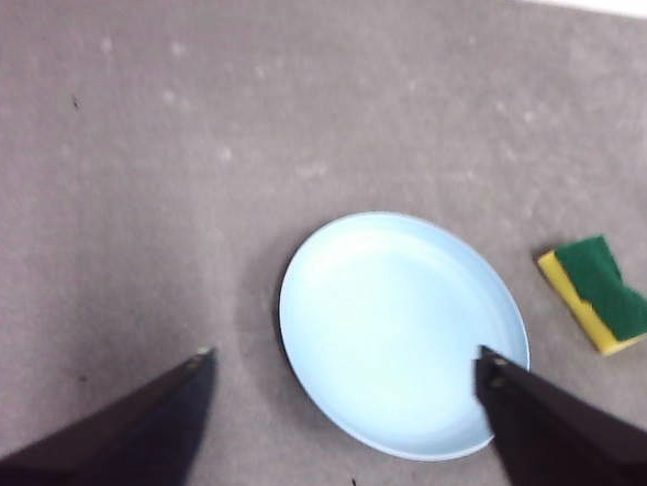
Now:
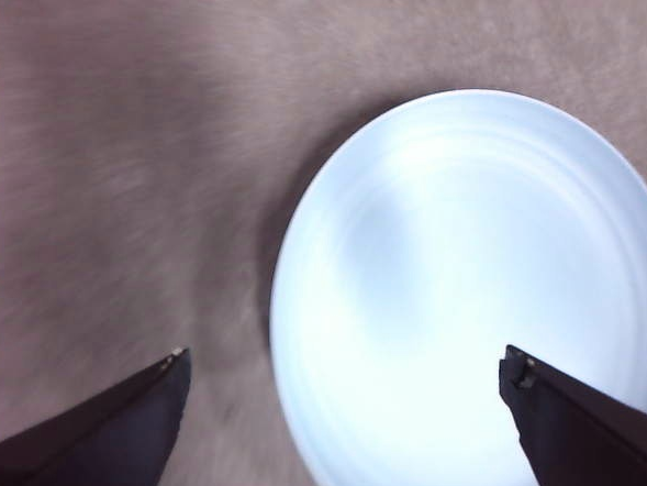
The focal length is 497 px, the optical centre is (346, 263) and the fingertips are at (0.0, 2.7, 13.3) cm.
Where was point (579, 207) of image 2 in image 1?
[460, 285]
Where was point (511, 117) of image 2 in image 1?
[415, 232]
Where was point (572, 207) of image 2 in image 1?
[456, 285]
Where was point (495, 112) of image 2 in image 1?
[401, 227]
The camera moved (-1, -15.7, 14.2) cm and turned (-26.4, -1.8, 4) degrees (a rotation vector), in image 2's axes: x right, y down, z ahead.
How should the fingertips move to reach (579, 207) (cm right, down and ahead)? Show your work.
Same point in image 1: (460, 285)
Lens distortion: small
Without the rotation = (460, 285) rotated by (26.4, 1.8, -4) degrees = (481, 32)
Disparity in y = 32 - 207 = -175 px
Pixels from centre = 32 - 263 = -231 px
Depth = (focal length * move down - pixels from centre * move ahead) / disparity = (497 * (-15.7) - (-231) * 14.2) / (-175) = (-7802.9 - (-3280.2)) / (-175) = -4522.7 / (-175) = 25.8 cm
Right of the camera = (x - centre x) * depth / focal length = (579 - 346) * 25.8 / 497 = 12.1 cm
Down from the camera = (y - centre y) * depth / focal length = (207 - 263) * 25.8 / 497 = -2.9 cm
From the fingertips = (right, down, depth) - fingertips = (12.1, -2.9, 25.8) - (0.0, 2.7, 13.3) = (12.1, -5.6, 12.5) cm
Between the fingers? no
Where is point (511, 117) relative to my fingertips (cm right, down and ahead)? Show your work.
Same point in image 1: (415, 232)
Lens distortion: small
Without the rotation = (415, 232) rotated by (26.4, 1.8, -4) degrees = (432, -31)
Disparity in y = -31 - 117 = -148 px
Pixels from centre = -31 - 263 = -294 px
Depth = (focal length * move down - pixels from centre * move ahead) / disparity = (497 * (-15.7) - (-294) * 14.2) / (-148) = (-7802.9 - (-4174.8)) / (-148) = -3628.1 / (-148) = 24.5 cm
Right of the camera = (x - centre x) * depth / focal length = (511 - 346) * 24.5 / 497 = 8.1 cm
Down from the camera = (y - centre y) * depth / focal length = (117 - 263) * 24.5 / 497 = -7.2 cm
From the fingertips = (right, down, depth) - fingertips = (8.1, -7.2, 24.5) - (0.0, 2.7, 13.3) = (8.1, -9.9, 11.2) cm
Between the fingers? no
